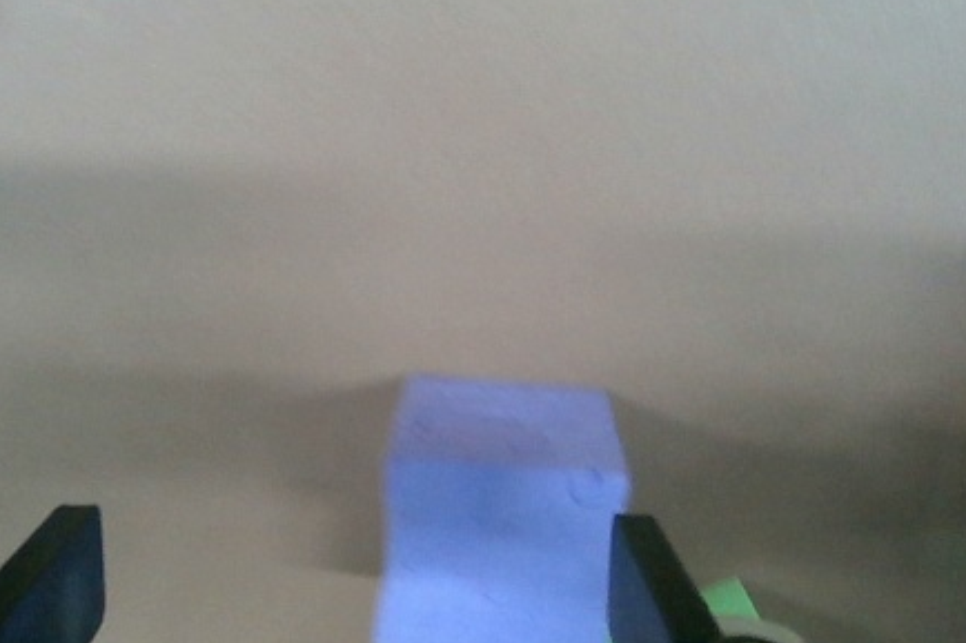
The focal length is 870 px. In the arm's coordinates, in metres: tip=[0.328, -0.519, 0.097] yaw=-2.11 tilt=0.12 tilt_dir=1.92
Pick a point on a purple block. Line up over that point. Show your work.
Purple block: at (499, 521)
Spot straight below the gripper: (393, 417)
Error right in the picture: about 0.028 m
Error up in the picture: about -0.018 m
Picture right, in the arm's axes = (cos(yaw), sin(yaw)) = (cos(-2.11), sin(-2.11)) = (-0.513, -0.858)
Picture up, in the arm's axes = (-sin(yaw), cos(yaw)) = (0.858, -0.513)
Move = error right * picture right + error up * picture up = 0.028 * (-0.513, -0.858) + (-0.018) * (0.858, -0.513) = (-0.030, -0.015) m
Target = tip + move = (0.328, -0.519) + (-0.030, -0.015) = (0.298, -0.534) m
Distance to move = sqrt((-0.030)^2 + (-0.015)^2) = 0.034 m
Lined up already (within 0.02 m)? 0.034 >= 0.02, so no
